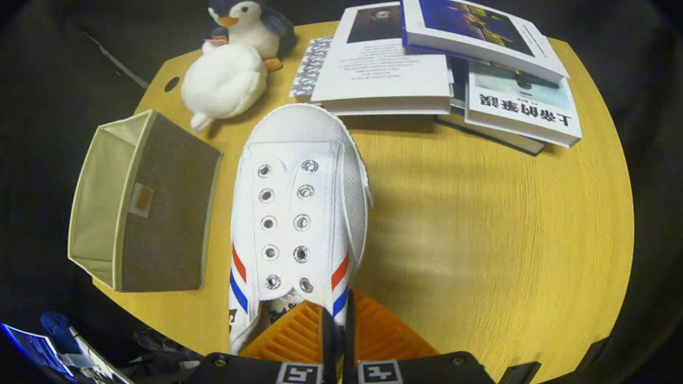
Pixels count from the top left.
Taking depth into account, the shoe @ (300,212) and the white plush @ (223,83) are 0.34 meters apart.
The camera is separated from the white plush @ (223,83) by 0.35 meters.
Between the shoe @ (300,212) and the penguin @ (247,19), the greater distance from the camera belongs to the penguin.
In this image, the depth of the books @ (439,67) is roughly 0.25 meters.
In this image, the depth of pixel (523,279) is roughly 0.25 meters.
Pixel (153,169) appears at a camera distance of 0.27 meters.
Measured point to point, pixel (523,279) and the books @ (439,67) are 0.30 meters apart.
Depth comparison of pixel (380,370) and pixel (481,30): the farther is pixel (481,30).
